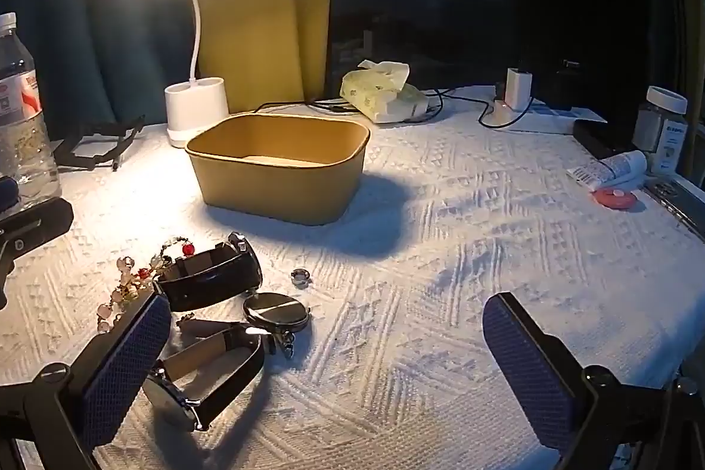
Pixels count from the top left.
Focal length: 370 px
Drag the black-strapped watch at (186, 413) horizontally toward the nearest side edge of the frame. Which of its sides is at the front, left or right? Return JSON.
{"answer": "left"}
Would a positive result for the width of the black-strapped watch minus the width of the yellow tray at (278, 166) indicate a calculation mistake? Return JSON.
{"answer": "yes"}
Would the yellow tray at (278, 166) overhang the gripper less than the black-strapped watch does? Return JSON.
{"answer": "no"}
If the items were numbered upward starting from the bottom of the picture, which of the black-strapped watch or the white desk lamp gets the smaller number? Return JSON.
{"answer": "the black-strapped watch"}
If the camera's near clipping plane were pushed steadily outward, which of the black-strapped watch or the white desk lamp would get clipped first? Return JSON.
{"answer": "the black-strapped watch"}
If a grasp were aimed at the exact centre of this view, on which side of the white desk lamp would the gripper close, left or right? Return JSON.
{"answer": "right"}
